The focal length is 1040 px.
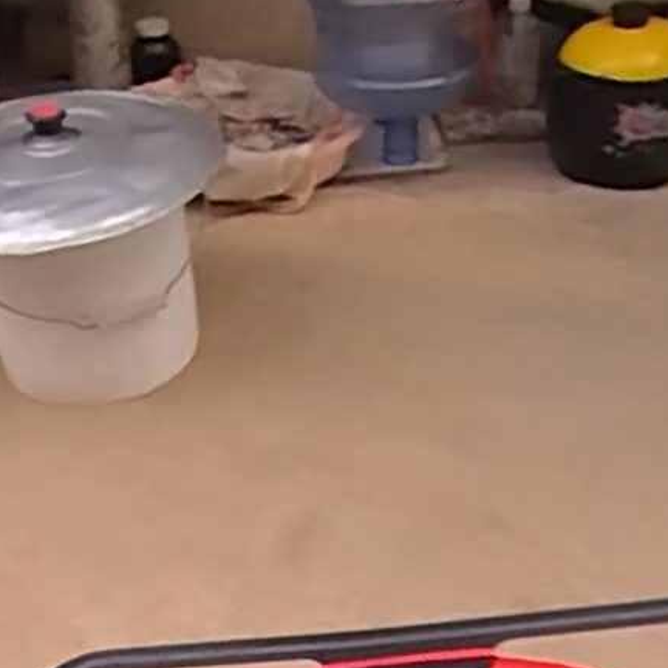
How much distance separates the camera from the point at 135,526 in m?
1.061

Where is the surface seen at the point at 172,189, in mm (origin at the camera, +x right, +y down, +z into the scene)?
(-169, -152, 1094)

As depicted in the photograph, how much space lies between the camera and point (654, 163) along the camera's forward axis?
150.9 centimetres

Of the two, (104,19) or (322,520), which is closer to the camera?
(322,520)

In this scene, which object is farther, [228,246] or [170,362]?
[228,246]

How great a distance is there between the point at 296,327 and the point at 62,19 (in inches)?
34.62

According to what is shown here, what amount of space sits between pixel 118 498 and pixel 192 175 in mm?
352

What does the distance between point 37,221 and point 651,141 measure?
88.4 cm

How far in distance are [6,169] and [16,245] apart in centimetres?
11.1

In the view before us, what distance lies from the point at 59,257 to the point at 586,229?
0.730 m

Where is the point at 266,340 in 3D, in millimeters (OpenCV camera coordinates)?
(-81, 9, 1257)

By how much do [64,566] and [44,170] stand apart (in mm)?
406

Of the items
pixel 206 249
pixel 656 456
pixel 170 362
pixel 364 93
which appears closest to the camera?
pixel 656 456

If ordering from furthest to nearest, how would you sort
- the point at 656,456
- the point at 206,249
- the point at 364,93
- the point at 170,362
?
the point at 364,93 > the point at 206,249 > the point at 170,362 > the point at 656,456

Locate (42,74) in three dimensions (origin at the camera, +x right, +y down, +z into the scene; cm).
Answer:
(-53.0, -47.1, 190.8)

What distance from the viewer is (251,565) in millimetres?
1022

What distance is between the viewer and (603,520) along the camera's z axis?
1000mm

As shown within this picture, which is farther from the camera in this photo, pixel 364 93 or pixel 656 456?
pixel 364 93

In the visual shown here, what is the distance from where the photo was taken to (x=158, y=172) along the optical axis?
111.0cm

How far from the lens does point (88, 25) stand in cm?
176.8

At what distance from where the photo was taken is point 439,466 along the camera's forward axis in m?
1.053

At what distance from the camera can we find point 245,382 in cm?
120.7

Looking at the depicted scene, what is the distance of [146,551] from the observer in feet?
3.397
